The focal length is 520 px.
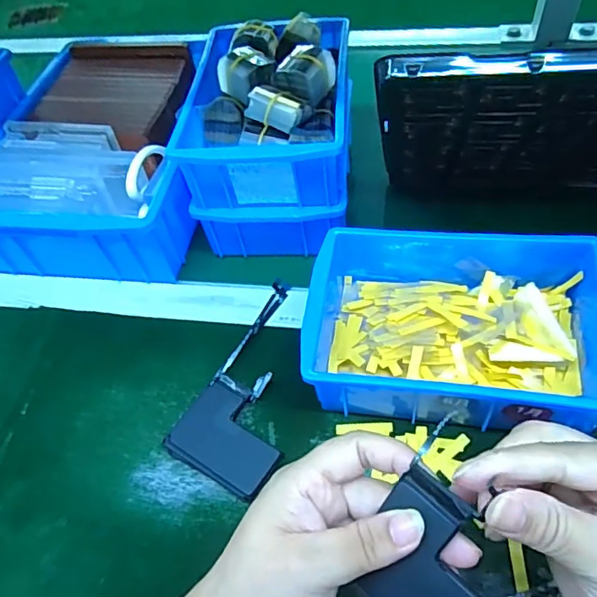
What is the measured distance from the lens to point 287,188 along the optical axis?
413 millimetres

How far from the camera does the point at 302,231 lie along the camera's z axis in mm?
452

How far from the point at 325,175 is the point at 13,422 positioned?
12.10 inches

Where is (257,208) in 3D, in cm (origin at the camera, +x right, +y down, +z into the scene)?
(-3.4, -7.5, 43.4)

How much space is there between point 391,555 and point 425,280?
0.828 feet

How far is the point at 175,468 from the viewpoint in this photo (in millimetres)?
365

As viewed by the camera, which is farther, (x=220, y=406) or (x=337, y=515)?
(x=220, y=406)

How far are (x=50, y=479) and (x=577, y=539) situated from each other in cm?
33.8

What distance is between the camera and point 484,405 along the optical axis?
323mm

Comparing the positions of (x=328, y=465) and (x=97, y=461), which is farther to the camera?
(x=97, y=461)

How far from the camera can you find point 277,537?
0.701 ft

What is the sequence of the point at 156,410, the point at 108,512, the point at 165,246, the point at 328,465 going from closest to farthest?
1. the point at 328,465
2. the point at 108,512
3. the point at 156,410
4. the point at 165,246

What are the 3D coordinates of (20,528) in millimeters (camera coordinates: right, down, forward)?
(-189, 157, 349)

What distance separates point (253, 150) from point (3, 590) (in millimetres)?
339

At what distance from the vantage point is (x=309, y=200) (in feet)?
1.370

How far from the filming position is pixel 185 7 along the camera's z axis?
0.823m

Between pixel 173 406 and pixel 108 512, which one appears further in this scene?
pixel 173 406

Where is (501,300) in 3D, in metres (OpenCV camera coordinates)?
(0.156, 0.002, 0.395)

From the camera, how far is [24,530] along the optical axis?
1.143 ft

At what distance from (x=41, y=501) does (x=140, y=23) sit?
0.740 m

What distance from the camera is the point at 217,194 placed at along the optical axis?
0.424 m

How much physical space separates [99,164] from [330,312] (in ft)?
0.808

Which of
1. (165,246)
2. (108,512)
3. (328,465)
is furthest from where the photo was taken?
(165,246)
